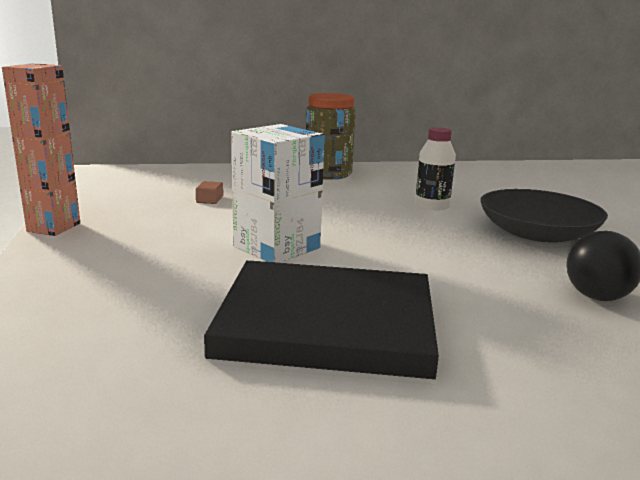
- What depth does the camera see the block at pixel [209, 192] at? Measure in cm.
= 81.0
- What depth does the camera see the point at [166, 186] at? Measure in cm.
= 88.4
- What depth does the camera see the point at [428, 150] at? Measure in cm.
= 80.5
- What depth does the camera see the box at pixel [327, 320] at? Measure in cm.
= 48.5
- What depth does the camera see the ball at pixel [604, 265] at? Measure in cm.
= 54.8
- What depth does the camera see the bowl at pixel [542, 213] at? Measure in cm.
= 79.7
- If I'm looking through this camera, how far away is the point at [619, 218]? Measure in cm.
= 82.0
